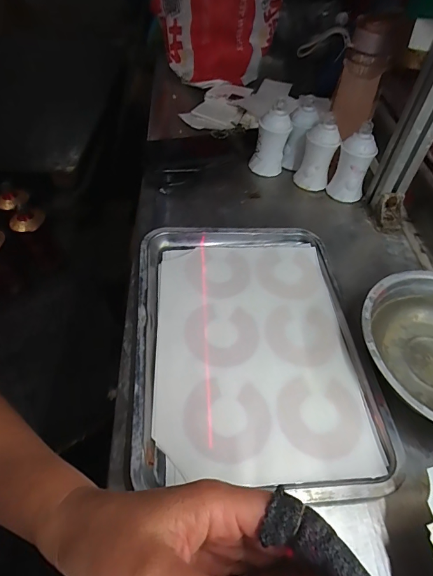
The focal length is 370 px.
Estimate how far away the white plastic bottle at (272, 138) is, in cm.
62.2
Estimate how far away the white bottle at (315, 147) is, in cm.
61.9
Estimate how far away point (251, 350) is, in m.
0.41
